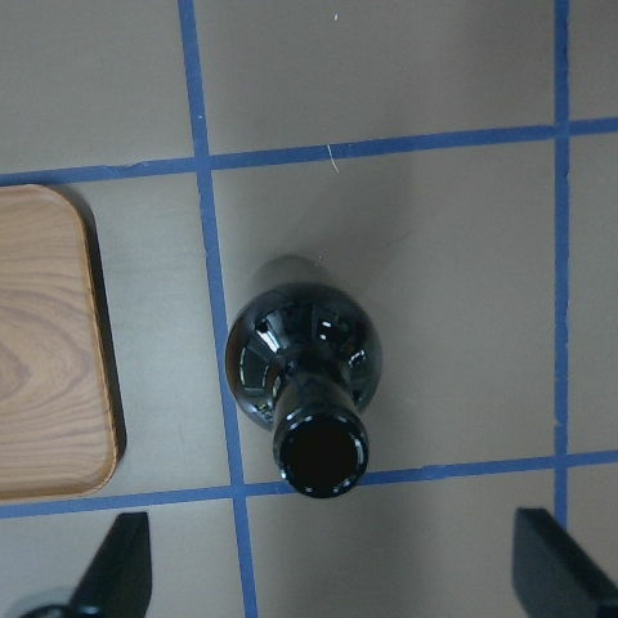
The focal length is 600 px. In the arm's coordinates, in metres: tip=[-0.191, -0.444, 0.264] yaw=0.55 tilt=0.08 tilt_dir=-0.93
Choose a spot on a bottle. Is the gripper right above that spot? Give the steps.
Bottle: pixel (301, 344)
Where the gripper would land: (323, 494)
Gap right in the picture ≈ -0.003 m
Gap up in the picture ≈ 0.028 m
Picture right, in the arm's axes = (cos(yaw), sin(yaw)) = (cos(0.55), sin(0.55)) = (0.853, 0.523)
Picture up, in the arm's axes = (-sin(yaw), cos(yaw)) = (-0.523, 0.853)
Move = gap right × picture right + gap up × picture up = -0.003 × (0.853, 0.523) + 0.028 × (-0.523, 0.853) = (-0.017, 0.022) m
New position = tip + move = (-0.191, -0.444) + (-0.017, 0.022) = (-0.208, -0.422) m
Length of the move = √((-0.017)² + 0.022²) = 0.028 m
Lined up (within 0.02 m)? 0.028 ≥ 0.02, so no
